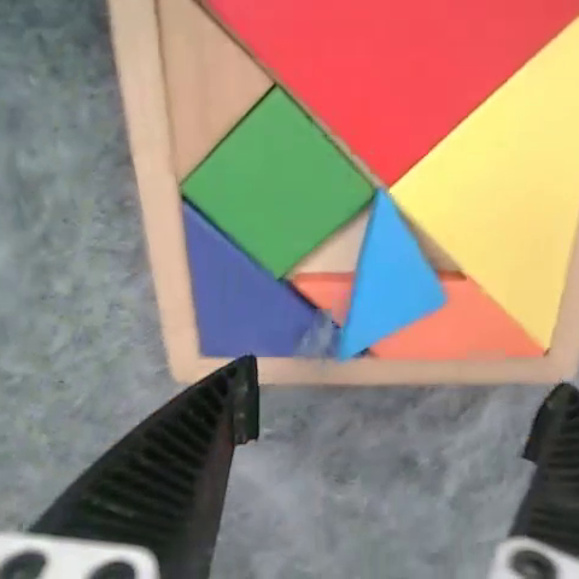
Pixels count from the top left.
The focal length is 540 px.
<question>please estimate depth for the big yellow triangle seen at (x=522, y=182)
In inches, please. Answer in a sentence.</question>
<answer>The big yellow triangle seen at (x=522, y=182) is at a depth of 5.3 inches.</answer>
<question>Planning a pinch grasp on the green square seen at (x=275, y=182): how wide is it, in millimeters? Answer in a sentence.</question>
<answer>The green square seen at (x=275, y=182) is roughly 36 millimeters across.</answer>
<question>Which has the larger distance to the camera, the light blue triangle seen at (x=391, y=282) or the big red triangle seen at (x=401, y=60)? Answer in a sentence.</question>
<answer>Given the light blue triangle seen at (x=391, y=282) and the big red triangle seen at (x=401, y=60), the farther one from the lens is the light blue triangle.</answer>
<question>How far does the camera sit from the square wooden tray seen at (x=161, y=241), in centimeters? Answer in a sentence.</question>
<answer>Measured from the camera, the square wooden tray seen at (x=161, y=241) is 14.4 centimeters away.</answer>
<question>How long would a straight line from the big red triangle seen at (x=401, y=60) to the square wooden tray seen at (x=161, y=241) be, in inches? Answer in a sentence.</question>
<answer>The big red triangle seen at (x=401, y=60) and the square wooden tray seen at (x=161, y=241) sit about 2.9 inches from each other.</answer>
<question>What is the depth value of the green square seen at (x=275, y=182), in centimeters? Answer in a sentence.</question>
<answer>The camera sees the green square seen at (x=275, y=182) at a depth of 13.5 centimeters.</answer>
